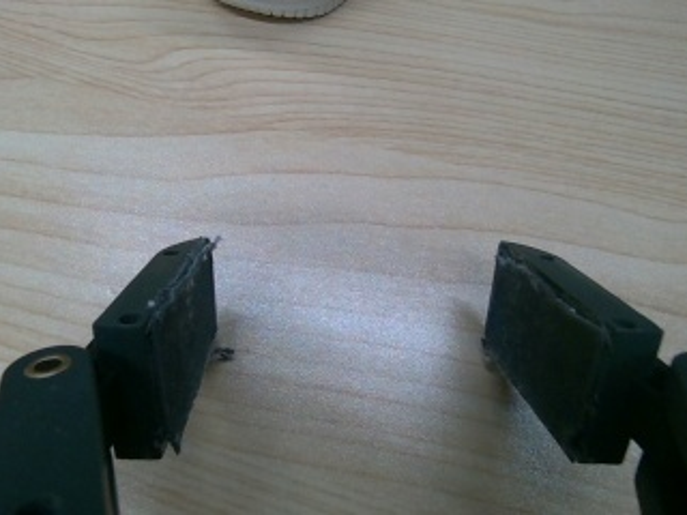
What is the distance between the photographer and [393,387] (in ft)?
0.337

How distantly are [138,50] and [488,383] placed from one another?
0.475ft

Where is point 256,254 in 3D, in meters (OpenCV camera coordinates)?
(-0.022, -0.001, 0.116)

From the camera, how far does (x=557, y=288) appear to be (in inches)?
2.93

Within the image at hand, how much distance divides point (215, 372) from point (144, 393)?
0.037 meters

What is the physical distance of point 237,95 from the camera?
0.141m

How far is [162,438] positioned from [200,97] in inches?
4.19

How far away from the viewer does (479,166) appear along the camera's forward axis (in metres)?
0.134

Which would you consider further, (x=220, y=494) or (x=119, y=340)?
(x=220, y=494)

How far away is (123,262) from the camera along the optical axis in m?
0.112

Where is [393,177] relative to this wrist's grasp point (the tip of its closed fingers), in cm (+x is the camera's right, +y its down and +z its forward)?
(1.2, -2.9, 1.7)

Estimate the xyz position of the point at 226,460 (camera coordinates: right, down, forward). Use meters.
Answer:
(-0.024, 0.041, 0.093)

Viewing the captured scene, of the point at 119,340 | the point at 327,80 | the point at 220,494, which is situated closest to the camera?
the point at 119,340

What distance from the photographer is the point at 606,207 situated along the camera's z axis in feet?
0.426

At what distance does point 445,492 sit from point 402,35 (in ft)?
0.455

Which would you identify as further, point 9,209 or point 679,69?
point 679,69

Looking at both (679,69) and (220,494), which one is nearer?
(220,494)

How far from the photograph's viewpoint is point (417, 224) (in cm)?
12.3

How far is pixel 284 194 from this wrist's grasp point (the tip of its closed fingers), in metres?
0.032

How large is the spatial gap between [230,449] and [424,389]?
4.3 cm

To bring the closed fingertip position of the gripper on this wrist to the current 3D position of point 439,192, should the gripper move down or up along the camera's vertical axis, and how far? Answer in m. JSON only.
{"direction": "up", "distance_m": 0.024}

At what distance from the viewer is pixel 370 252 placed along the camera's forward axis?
0.387ft

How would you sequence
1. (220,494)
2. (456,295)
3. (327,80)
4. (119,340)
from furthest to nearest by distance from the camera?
(327,80) → (456,295) → (220,494) → (119,340)

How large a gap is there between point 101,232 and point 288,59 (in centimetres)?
8.1

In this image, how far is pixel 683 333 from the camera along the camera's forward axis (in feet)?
0.372

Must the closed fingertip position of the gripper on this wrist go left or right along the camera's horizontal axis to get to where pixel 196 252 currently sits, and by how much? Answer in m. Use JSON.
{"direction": "left", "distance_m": 0.029}

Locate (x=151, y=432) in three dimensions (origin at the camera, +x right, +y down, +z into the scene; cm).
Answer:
(-2.8, 2.5, 6.6)
